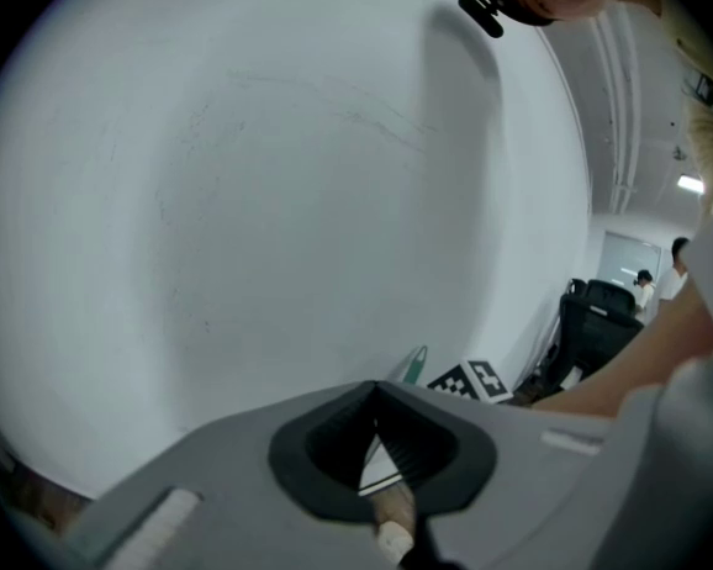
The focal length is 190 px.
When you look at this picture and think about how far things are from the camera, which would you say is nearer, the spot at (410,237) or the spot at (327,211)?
The spot at (327,211)

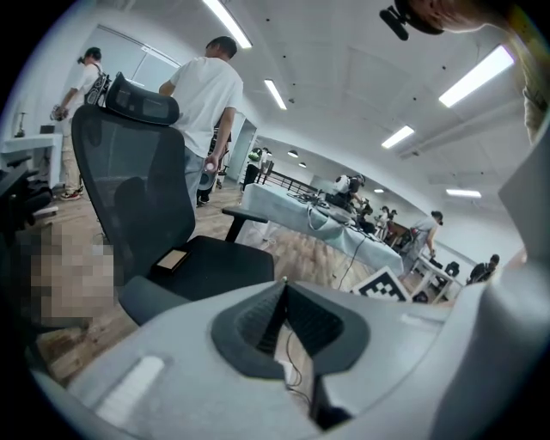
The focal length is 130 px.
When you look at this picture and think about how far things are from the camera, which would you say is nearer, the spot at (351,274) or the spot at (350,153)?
The spot at (351,274)

